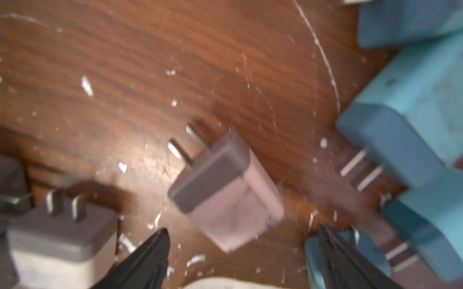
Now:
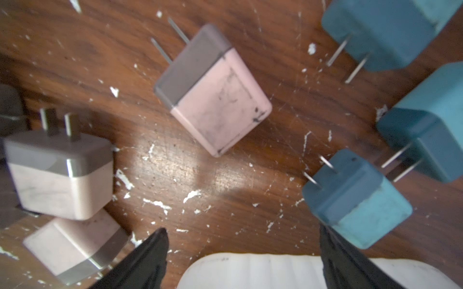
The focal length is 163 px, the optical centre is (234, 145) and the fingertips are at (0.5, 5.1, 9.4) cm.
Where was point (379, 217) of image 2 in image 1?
out of view
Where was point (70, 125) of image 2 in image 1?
[77, 208]
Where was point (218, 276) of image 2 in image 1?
out of view
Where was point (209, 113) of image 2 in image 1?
[223, 219]
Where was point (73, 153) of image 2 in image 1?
[79, 240]
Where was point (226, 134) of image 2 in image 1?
[239, 235]
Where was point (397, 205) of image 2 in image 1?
out of view
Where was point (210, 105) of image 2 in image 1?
[224, 213]
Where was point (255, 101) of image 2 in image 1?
[269, 209]
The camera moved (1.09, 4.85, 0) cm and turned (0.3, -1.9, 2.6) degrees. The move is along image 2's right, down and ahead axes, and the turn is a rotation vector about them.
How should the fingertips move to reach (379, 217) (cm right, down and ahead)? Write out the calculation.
In image 1: out of view, so can't triangulate
Depth by eye ≈ 9.5 cm
Right of the camera ≈ 8.5 cm
Down from the camera ≈ 4.0 cm
From the fingertips = (right, down, depth) − fingertips = (8.5, 4.0, 9.5) − (0.5, 5.1, 9.4) = (8.0, -1.1, 0.1) cm
Would the fingertips close on that exact spot? no
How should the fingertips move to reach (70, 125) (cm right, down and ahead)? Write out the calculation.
In image 1: (77, 208)
Lens distortion: small
Without the rotation = (77, 208) rotated by (-0.3, 1.9, -2.6) degrees = (90, 214)
Parallax in y = 214 − 125 = 89 px
Pixels from centre = 214 − 145 = 69 px
Depth = (focal length × move down − pixels from centre × move ahead) ÷ parallax = (163 × 4.85 − 69 × 0) ÷ 89 = (790.55 − 0) ÷ 89 = 790.55 ÷ 89 = 8.9 cm
Right of the camera = (x − centre x) × depth ÷ focal length = (70 − 234) × 8.9 ÷ 163 = -9.0 cm
Down from the camera = (y − centre y) × depth ÷ focal length = (125 − 145) × 8.9 ÷ 163 = -1.1 cm
From the fingertips = (right, down, depth) − fingertips = (-9.0, -1.1, 8.9) − (0.5, 5.1, 9.4) = (-9.5, -6.2, -0.5) cm
Would the fingertips close on that exact spot? no
